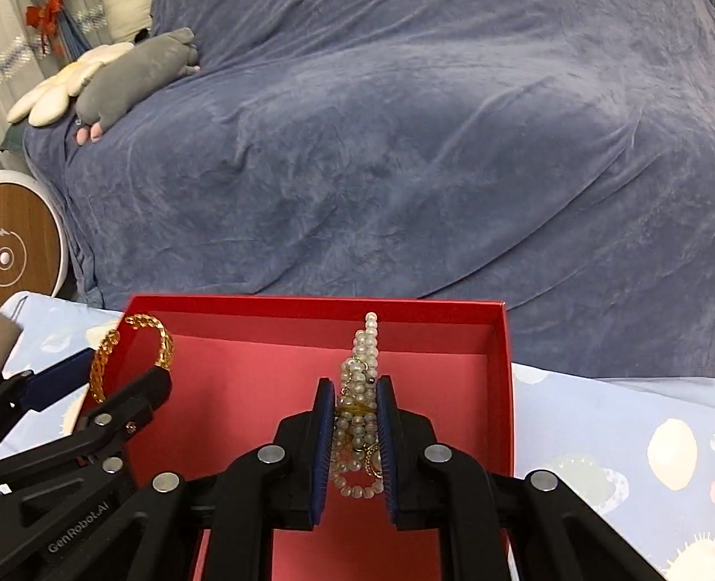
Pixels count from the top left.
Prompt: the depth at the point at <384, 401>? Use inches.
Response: Roughly 3.9 in from the viewpoint.

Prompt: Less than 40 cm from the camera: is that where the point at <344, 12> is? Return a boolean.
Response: False

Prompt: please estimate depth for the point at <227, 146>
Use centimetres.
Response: I'd say 58.9 cm.

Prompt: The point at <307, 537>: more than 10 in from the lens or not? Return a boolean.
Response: False

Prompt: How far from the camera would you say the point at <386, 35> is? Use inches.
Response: I'd say 25.8 in.

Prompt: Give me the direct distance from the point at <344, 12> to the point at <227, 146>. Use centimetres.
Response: My estimate is 48.0 cm.

